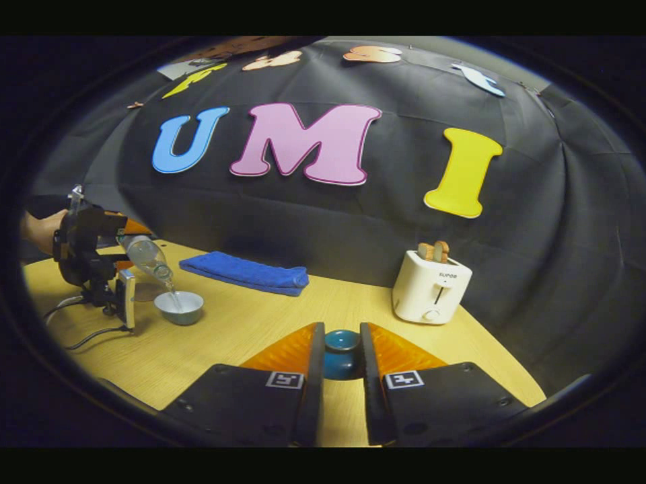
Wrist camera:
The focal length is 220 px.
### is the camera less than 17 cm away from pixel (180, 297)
no

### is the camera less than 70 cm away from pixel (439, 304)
yes

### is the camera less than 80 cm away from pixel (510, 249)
yes

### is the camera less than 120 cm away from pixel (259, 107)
yes

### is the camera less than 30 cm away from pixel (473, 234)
no

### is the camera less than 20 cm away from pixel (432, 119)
no

